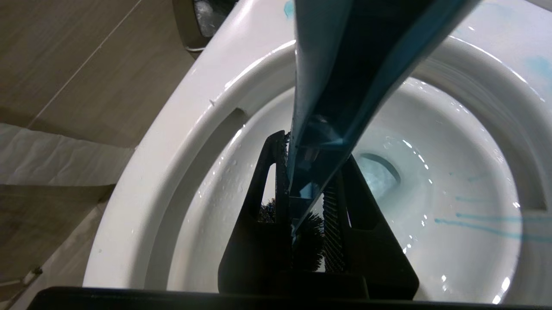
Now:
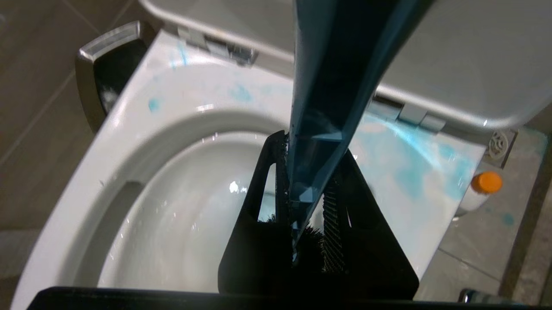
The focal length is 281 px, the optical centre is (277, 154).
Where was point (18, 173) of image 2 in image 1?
[95, 82]
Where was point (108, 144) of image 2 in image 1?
[224, 55]
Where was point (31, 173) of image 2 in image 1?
[107, 85]
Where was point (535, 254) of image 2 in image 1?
out of view
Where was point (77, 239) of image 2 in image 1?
[174, 171]
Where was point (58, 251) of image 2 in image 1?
[152, 181]
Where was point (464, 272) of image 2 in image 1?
out of view
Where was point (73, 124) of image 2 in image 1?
[153, 37]
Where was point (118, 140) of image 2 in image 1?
[237, 51]
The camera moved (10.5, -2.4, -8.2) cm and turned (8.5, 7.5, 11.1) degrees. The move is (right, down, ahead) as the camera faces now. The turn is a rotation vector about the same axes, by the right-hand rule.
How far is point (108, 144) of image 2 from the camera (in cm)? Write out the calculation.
Same point in image 1: (224, 55)
Lens distortion: small
Corrected for the turn = (224, 55) rotated by (-8.5, -7.5, -11.1) degrees = (173, 112)
Parallax in x = 173 - 108 = 65 px
Pixels from centre = 173 - 277 = -104 px
Depth = (focal length · move right - pixels from centre · move ahead) / parallax = (281 · 10.5 - (-104) · (-8.2)) / 65 = (2950.5 - 852.8) / 65 = 2097.7 / 65 = 32.3 cm
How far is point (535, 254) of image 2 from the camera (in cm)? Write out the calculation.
Same point in image 1: out of view, so can't triangulate
Depth ≈ 54.4 cm
